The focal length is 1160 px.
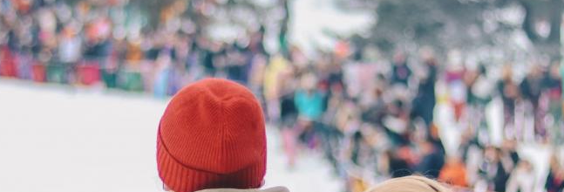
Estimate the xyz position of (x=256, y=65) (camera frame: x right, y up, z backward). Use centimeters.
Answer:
(-56, 67, -2582)

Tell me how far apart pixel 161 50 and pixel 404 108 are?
11321mm

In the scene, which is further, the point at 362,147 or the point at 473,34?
the point at 473,34

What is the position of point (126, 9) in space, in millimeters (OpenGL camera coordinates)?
(-4817, 2699, -35905)

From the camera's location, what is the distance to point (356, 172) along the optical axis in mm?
17045

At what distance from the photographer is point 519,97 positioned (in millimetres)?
21143

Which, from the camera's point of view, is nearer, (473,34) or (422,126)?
(422,126)

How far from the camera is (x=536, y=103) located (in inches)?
826

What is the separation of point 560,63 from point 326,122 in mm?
7626

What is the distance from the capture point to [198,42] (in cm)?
2746

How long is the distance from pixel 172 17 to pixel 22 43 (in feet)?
21.7

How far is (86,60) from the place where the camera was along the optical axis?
29103 mm

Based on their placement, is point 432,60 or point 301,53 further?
point 301,53

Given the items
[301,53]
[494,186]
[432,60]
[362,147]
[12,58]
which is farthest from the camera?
[12,58]

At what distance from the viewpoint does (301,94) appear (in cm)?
2032

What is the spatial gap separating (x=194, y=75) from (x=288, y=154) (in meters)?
8.10

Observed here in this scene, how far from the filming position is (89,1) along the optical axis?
36840 millimetres

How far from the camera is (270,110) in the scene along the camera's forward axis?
23342 mm

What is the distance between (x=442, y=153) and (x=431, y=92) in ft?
19.3

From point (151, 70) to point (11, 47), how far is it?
471 centimetres

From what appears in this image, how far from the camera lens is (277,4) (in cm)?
3667

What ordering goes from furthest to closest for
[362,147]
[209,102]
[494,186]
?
[362,147], [494,186], [209,102]

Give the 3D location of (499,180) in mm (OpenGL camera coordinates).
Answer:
(2668, -1037, -14519)
